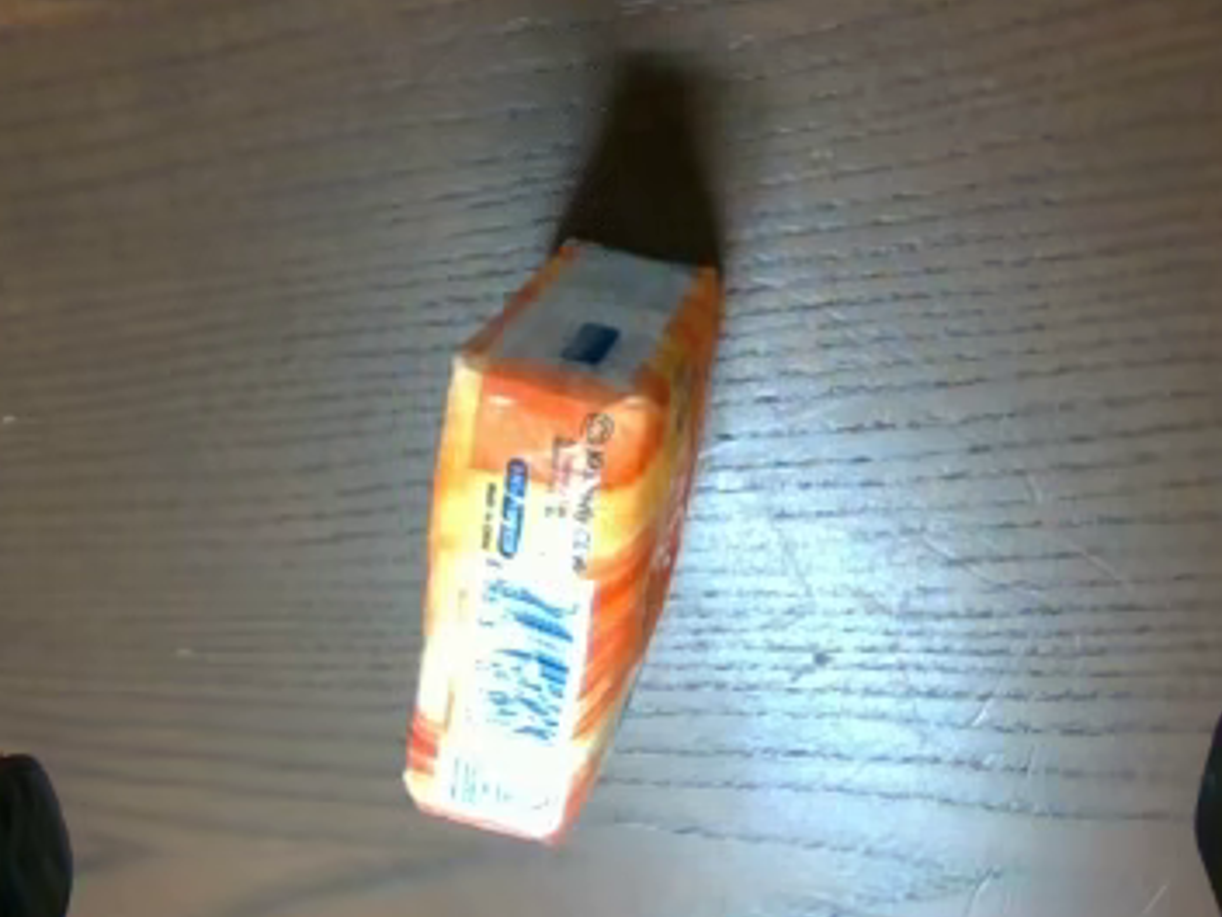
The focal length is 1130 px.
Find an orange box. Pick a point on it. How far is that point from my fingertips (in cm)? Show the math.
Where the fingertips would meet: at (601, 835), depth ≈ 9.5 cm
Orange box: at (581, 376), depth ≈ 13.3 cm
Forward = object depth - fingertip depth = 13.3 - 9.5 = 3.8 cm
Right of the fingertips ≈ -0.2 cm
Down from the fingertips ≈ -4.0 cm
Total distance = √(forward² + right² + down²) = √(3.8² + (-0.2)² + (-4.0)²) = 5.5 cm
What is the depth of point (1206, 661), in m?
0.187
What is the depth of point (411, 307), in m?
0.187
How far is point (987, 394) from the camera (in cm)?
17.5
